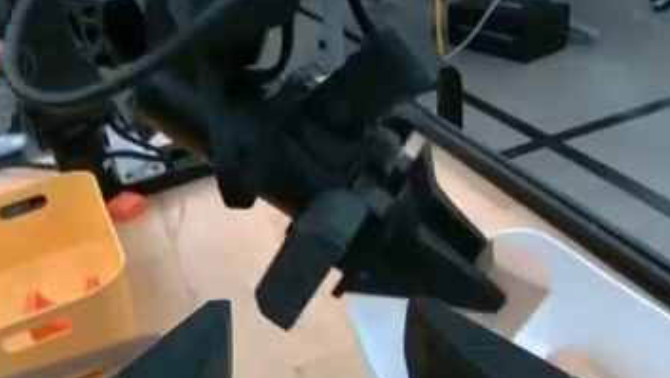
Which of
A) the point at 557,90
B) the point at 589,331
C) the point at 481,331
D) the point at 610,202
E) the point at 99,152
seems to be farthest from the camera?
the point at 557,90

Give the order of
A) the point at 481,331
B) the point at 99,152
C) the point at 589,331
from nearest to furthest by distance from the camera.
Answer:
the point at 481,331
the point at 589,331
the point at 99,152

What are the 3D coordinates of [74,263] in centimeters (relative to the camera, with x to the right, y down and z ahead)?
(-23.7, 6.7, 53.2)

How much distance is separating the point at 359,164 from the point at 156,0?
4.39 inches

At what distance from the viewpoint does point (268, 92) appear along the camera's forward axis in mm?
281

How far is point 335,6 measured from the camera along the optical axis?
2965 mm

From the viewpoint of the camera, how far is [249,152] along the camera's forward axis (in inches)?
11.03

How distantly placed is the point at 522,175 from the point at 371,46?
330 millimetres

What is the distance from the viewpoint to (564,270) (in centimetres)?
37.8

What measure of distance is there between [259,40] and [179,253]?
0.32 metres

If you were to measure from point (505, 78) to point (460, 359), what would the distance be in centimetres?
286.2

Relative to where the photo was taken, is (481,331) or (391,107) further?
(391,107)

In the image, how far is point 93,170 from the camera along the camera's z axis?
0.61 metres

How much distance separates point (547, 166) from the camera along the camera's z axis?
2179mm

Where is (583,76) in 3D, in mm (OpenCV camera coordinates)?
(1021, -463, 2733)

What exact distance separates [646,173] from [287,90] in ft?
6.72

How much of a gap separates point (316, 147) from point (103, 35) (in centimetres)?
11.6

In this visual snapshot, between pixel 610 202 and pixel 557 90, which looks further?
pixel 557 90

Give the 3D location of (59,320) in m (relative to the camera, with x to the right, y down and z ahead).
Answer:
(-0.179, 0.085, 0.377)

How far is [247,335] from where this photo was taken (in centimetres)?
44.5

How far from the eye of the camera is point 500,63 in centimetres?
296.2

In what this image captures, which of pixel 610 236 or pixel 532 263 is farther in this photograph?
pixel 610 236

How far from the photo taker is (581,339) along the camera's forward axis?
0.38m
